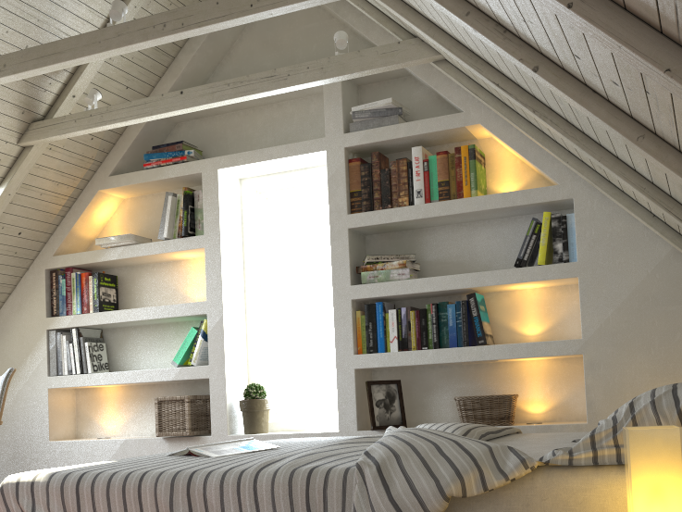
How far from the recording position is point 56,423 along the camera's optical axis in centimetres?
449

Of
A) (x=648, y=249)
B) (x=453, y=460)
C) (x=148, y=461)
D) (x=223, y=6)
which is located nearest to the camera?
(x=453, y=460)

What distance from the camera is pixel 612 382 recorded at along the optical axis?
3216 millimetres

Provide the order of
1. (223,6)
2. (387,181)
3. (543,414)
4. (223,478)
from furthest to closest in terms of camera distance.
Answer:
(387,181), (543,414), (223,6), (223,478)

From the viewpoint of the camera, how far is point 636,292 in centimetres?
323

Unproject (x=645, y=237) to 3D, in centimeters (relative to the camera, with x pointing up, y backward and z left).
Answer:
(8, -325, -123)

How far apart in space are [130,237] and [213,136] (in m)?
0.69

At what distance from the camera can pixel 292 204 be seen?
439cm

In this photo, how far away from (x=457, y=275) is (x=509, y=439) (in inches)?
45.1

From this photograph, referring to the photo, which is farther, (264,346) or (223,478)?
(264,346)

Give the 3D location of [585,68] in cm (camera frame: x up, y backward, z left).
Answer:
(36, -162, -48)

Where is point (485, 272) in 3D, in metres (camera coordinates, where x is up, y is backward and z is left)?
(-0.07, -3.51, -0.63)

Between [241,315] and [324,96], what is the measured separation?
1.16 m

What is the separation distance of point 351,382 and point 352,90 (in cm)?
142

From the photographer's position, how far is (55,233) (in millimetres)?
4581

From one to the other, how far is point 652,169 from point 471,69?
2.35 feet

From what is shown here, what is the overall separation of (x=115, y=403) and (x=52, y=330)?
1.72ft

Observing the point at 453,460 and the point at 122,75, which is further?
the point at 122,75

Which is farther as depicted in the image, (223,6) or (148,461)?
(223,6)

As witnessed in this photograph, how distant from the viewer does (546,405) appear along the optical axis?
11.5 ft

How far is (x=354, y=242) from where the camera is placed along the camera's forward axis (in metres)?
3.88

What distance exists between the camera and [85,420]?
4588 millimetres

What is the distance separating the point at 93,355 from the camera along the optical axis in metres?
4.44
